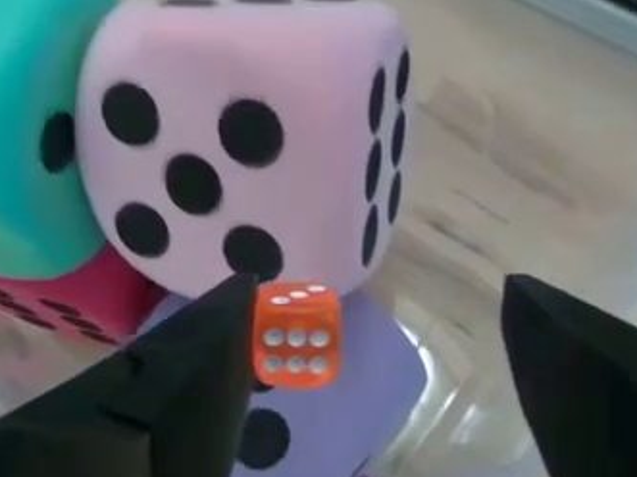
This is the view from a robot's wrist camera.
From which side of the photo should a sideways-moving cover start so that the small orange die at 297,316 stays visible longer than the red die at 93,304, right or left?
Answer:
left
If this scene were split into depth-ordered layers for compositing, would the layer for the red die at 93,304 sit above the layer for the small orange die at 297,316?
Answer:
no
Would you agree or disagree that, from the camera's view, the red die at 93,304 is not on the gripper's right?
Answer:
agree
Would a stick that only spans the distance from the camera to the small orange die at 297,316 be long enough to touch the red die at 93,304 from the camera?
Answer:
no
